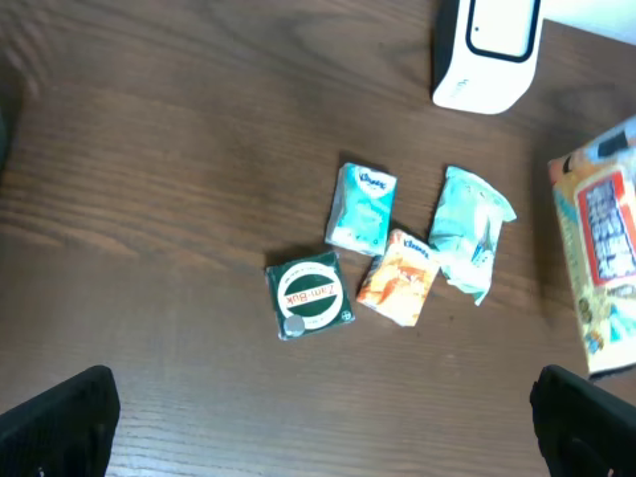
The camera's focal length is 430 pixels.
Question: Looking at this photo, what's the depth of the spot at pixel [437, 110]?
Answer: It's about 17.9 inches away.

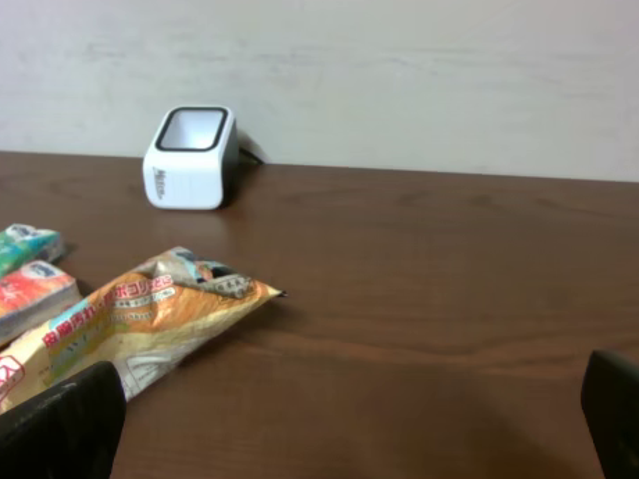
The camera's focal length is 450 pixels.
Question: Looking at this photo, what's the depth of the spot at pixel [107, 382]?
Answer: It's about 3.6 inches away.

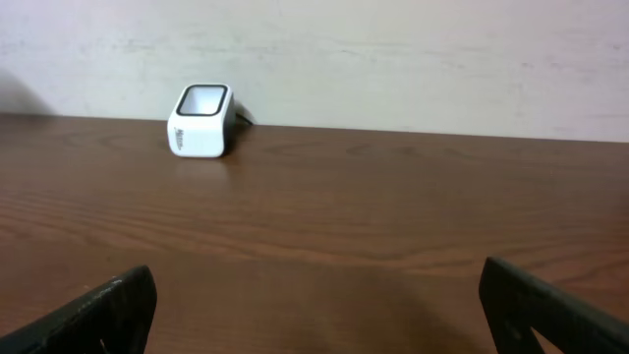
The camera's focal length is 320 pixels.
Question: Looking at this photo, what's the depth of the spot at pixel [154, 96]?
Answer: It's about 24.5 inches away.

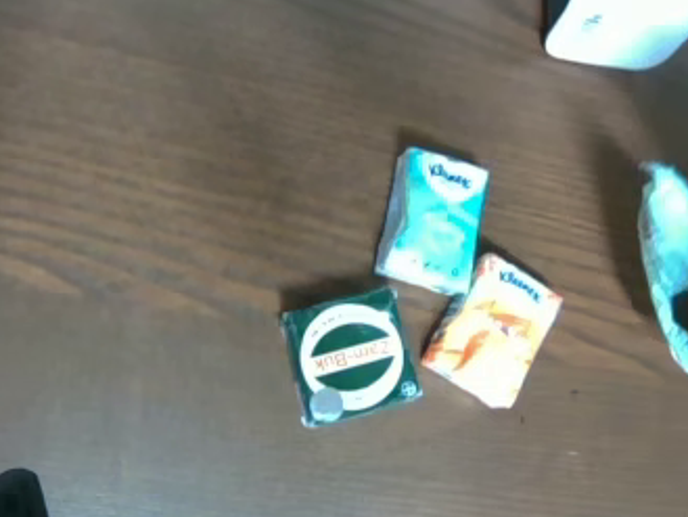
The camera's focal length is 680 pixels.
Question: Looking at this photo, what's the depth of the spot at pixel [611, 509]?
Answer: It's about 15.6 inches away.

